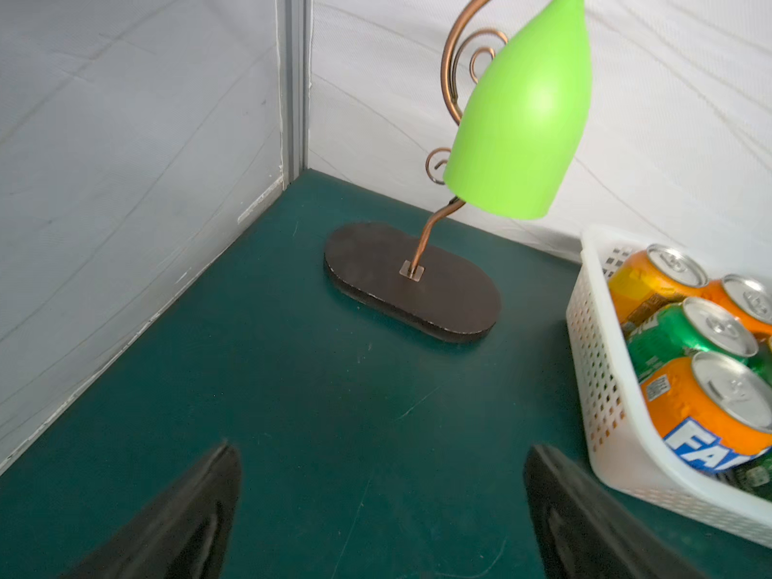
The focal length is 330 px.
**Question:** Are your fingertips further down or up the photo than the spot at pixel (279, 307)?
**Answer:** down

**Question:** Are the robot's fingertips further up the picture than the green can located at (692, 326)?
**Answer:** no

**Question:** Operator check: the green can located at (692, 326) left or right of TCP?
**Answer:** right

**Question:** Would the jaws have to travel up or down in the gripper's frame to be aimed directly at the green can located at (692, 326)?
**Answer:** down

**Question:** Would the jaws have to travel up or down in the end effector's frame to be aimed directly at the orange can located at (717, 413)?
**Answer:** down

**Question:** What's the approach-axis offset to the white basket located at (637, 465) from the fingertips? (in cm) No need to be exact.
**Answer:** 9 cm

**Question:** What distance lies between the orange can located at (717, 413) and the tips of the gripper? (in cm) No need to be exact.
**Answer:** 24 cm

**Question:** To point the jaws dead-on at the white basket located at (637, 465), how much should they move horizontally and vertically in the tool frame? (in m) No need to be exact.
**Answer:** right 0.19 m; down 0.13 m

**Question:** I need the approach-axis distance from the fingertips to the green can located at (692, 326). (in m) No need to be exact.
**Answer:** 0.15 m

